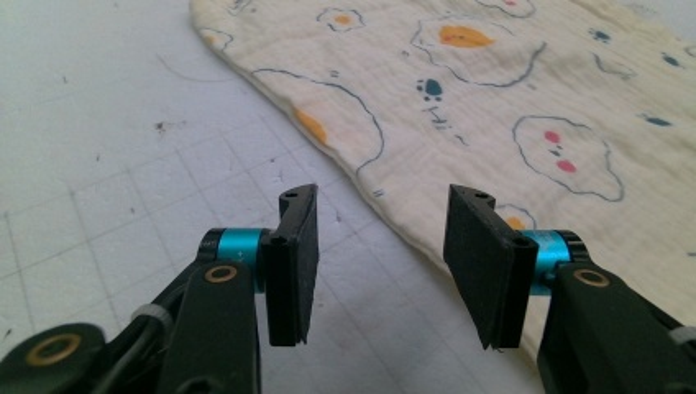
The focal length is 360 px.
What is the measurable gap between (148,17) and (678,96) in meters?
0.324

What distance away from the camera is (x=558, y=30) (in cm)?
25.3

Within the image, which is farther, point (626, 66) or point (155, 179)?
point (626, 66)

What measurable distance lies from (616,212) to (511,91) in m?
0.085

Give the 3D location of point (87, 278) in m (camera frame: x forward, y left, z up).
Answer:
(0.114, 0.084, -0.026)

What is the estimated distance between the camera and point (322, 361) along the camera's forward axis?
107 millimetres

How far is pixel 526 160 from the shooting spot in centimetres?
17.0

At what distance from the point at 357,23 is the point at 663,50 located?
0.222 m

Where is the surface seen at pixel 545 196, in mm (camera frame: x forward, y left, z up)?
(157, -88, 0)

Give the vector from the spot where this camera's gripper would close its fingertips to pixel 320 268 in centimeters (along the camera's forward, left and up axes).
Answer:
(1.2, 1.9, -1.8)

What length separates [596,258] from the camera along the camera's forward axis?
0.141 meters

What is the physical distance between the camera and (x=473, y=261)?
0.084m

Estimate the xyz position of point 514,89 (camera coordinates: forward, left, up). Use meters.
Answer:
(0.203, -0.095, 0.062)

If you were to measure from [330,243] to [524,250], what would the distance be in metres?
0.075

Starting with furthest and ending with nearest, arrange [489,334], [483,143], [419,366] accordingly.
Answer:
[483,143], [419,366], [489,334]

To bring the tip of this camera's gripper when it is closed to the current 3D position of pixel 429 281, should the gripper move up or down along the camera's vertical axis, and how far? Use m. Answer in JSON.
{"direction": "down", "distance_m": 0.023}

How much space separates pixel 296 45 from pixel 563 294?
0.623ft

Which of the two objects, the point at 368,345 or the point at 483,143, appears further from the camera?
the point at 483,143

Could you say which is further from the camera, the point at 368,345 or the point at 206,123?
the point at 206,123

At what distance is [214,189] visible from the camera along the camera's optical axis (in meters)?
0.140

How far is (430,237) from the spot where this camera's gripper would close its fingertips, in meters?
0.034

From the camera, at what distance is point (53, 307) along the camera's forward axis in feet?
0.354

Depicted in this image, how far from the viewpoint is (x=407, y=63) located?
20.7cm

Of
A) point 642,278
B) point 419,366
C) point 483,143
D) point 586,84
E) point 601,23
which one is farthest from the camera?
point 601,23

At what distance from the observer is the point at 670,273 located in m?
0.141

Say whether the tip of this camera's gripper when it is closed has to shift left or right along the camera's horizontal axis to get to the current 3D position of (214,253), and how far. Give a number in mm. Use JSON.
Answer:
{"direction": "left", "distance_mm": 38}

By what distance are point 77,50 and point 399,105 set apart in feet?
0.550
